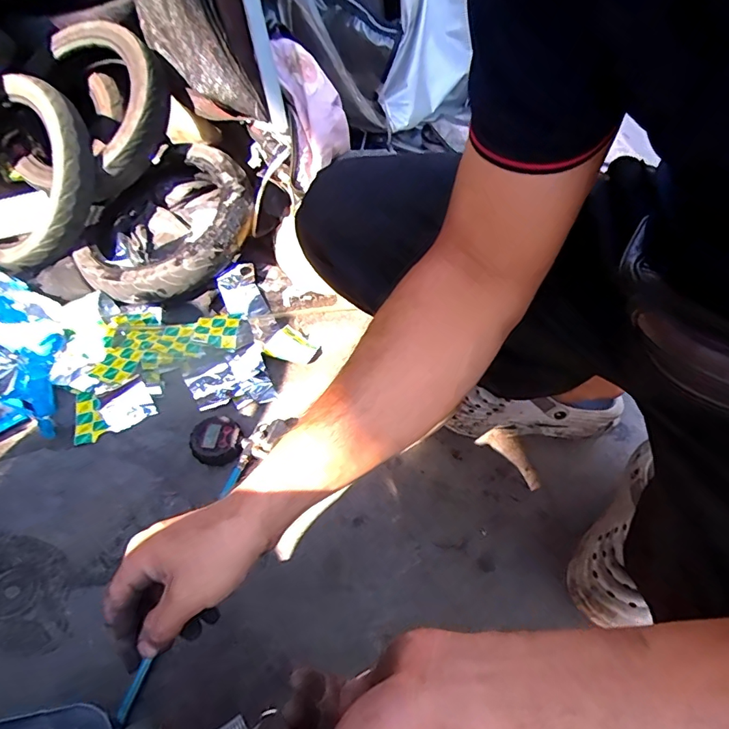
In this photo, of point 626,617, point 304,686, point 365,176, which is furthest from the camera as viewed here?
point 626,617

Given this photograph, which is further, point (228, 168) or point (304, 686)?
point (228, 168)

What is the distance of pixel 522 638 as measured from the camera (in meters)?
0.25

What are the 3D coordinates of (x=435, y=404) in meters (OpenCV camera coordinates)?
(0.056, 0.031, 0.368)

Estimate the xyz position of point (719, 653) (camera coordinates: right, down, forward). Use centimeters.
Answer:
(16.0, 13.1, 21.2)

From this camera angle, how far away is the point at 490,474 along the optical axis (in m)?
0.69

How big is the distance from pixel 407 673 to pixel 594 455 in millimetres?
573

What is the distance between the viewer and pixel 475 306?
357mm

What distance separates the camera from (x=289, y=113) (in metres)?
0.85

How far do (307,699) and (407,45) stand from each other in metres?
1.21

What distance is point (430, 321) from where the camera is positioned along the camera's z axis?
35.6cm

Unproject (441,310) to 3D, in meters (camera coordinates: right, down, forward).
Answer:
(0.058, -0.041, 0.355)

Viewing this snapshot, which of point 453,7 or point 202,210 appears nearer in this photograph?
point 202,210

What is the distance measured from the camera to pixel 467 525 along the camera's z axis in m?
0.63

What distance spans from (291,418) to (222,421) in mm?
101

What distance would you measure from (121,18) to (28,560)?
3.610 feet

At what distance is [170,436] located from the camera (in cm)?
70.5

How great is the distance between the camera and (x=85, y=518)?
0.62 meters

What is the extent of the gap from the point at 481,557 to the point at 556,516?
5.47 inches

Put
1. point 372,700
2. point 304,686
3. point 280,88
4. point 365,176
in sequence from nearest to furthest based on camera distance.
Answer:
1. point 372,700
2. point 304,686
3. point 365,176
4. point 280,88

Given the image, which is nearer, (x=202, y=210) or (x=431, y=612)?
(x=431, y=612)

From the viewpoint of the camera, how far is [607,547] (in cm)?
56.9

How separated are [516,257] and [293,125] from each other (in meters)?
0.66
